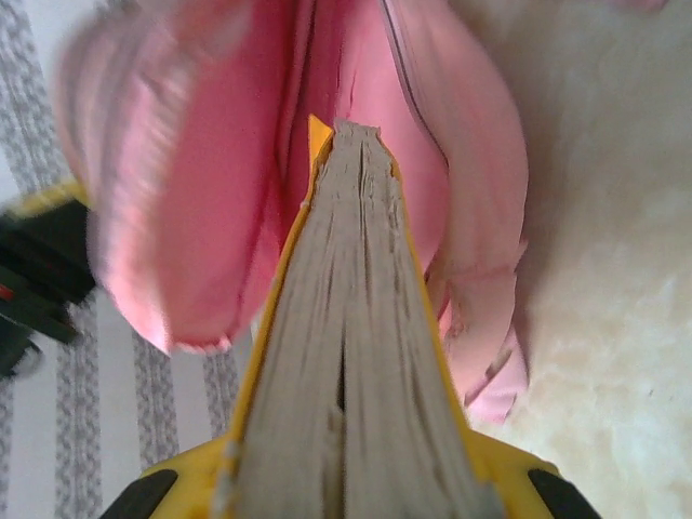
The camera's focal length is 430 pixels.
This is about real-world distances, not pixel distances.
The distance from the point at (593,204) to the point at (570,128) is 4.4 centimetres.
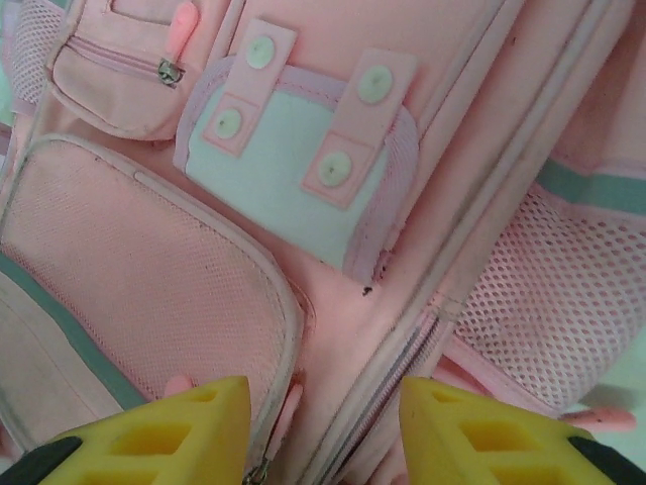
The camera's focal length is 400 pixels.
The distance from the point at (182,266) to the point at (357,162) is 9.4 centimetres.
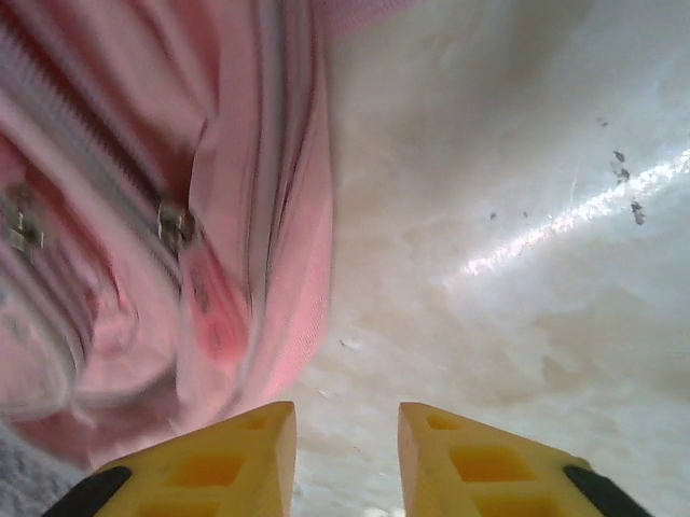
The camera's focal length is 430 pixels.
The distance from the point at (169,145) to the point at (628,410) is 17.9 centimetres.
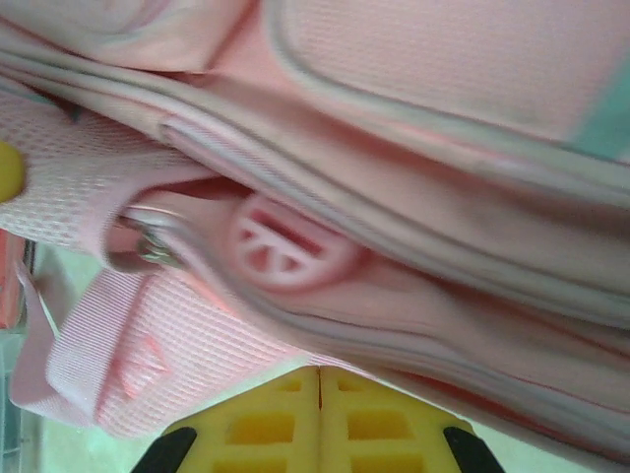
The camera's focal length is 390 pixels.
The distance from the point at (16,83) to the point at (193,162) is 8.0 centimetres.
